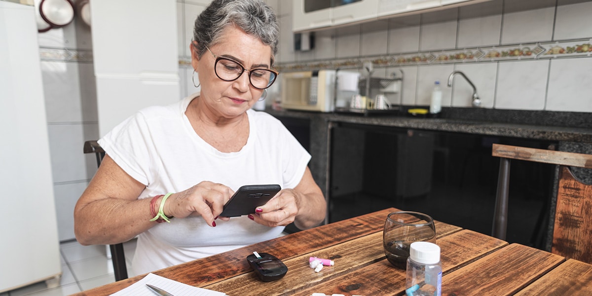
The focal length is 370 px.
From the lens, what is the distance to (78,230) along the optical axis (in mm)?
986

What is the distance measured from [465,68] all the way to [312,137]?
110 centimetres

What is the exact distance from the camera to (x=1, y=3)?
187cm

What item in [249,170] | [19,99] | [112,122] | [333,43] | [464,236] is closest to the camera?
[464,236]

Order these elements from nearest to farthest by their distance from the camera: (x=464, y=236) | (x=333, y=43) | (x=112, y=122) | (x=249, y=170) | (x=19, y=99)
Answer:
(x=464, y=236) → (x=249, y=170) → (x=19, y=99) → (x=112, y=122) → (x=333, y=43)

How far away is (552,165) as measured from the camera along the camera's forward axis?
153cm

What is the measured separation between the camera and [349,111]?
101 inches

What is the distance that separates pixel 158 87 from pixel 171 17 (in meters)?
0.49

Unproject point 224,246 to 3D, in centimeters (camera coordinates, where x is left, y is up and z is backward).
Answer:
(21, -29, -110)

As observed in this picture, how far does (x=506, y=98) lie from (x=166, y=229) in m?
2.02

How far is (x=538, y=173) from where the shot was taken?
1.56 m

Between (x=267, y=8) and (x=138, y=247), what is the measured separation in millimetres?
856

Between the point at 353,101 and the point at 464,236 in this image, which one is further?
the point at 353,101

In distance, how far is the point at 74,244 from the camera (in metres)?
2.78

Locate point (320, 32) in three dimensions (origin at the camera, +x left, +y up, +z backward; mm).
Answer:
(-213, 986, -3176)

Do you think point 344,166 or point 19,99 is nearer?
point 19,99

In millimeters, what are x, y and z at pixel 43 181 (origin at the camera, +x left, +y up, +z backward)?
(1418, -187, -2086)

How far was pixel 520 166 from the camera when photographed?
1618 mm

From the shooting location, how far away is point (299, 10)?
9.74 feet

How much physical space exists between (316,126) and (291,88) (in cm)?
55

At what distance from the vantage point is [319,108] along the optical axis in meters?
2.73

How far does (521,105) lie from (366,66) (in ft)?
3.15

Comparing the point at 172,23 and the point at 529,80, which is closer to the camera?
the point at 529,80
